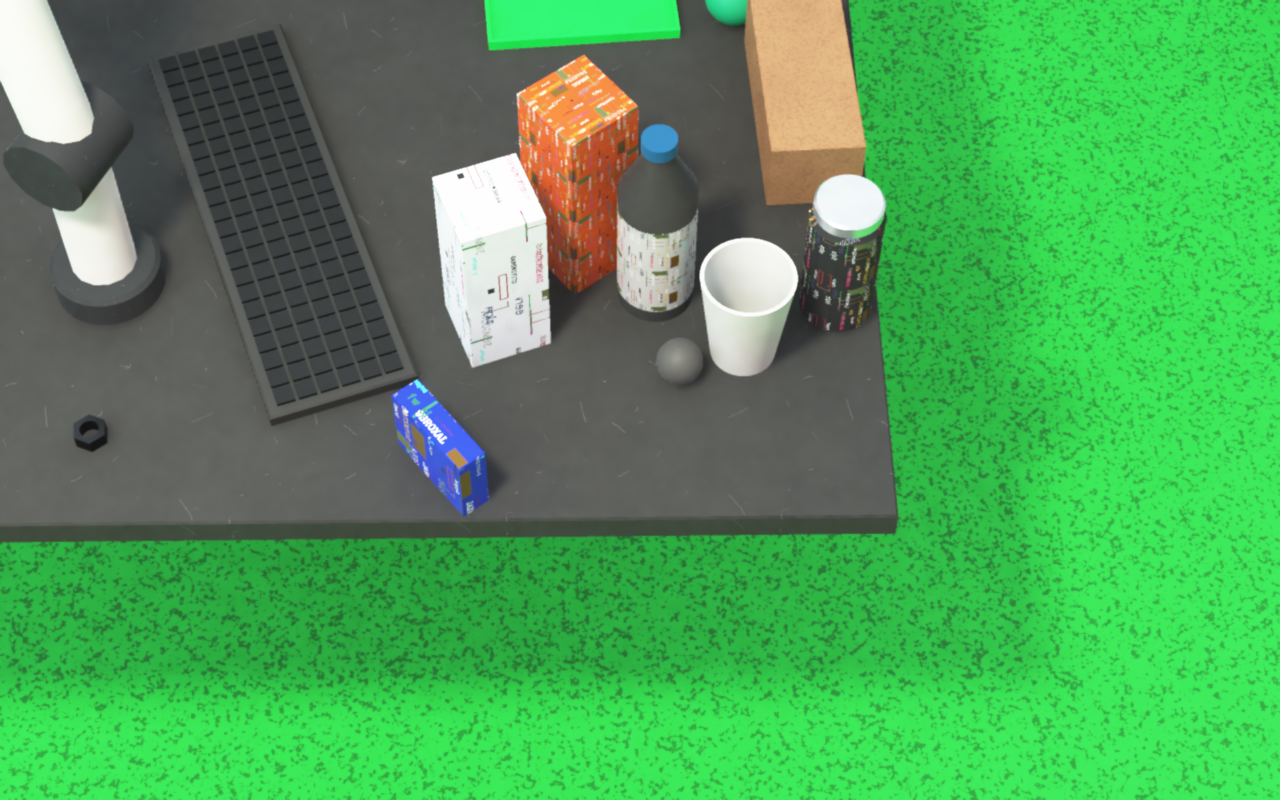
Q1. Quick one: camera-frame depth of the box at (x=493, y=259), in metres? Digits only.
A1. 1.80

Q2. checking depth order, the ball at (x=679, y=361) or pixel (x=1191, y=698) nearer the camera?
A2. ball at (x=679, y=361)

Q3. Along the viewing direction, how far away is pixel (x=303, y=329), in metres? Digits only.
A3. 1.92

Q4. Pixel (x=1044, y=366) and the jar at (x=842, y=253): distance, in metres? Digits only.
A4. 0.98

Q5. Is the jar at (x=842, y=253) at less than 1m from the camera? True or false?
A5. false

